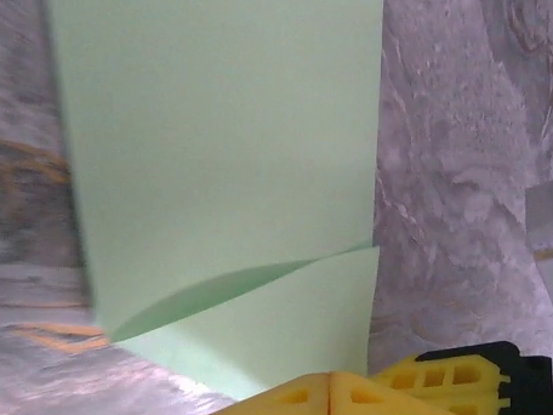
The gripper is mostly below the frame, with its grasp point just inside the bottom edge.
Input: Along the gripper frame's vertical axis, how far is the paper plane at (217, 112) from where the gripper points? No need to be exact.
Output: up 43mm
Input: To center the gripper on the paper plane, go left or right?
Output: left
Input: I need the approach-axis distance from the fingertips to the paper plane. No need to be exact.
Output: approximately 56mm
